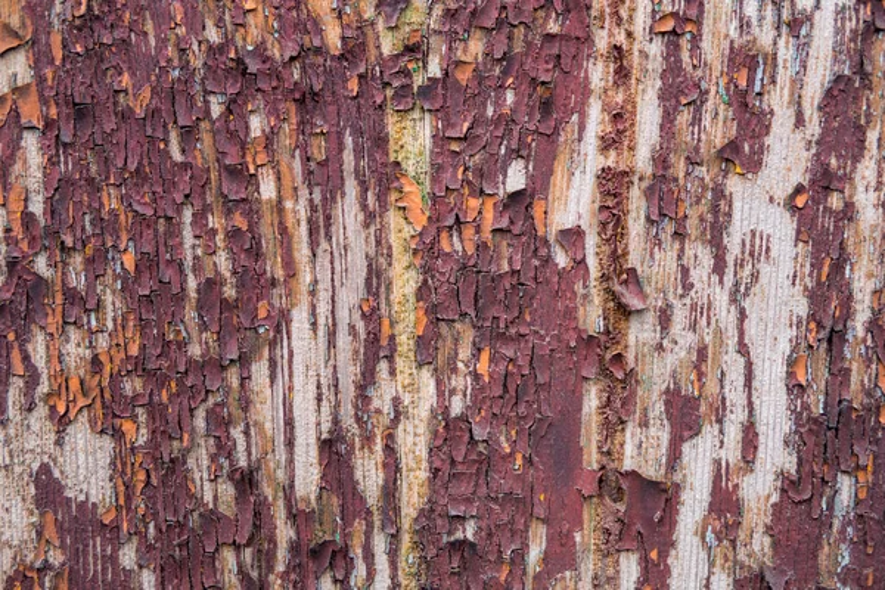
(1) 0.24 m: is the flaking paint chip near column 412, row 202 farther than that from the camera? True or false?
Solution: true
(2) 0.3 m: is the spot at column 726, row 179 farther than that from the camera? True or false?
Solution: true
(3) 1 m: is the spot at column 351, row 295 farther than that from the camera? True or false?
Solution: false
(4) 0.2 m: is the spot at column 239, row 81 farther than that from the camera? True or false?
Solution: true
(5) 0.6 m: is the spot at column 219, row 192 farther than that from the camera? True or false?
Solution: false
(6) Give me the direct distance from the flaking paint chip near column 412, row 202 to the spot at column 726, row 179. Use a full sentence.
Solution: Taking depth into account, the flaking paint chip near column 412, row 202 and the spot at column 726, row 179 are 11.2 cm apart.
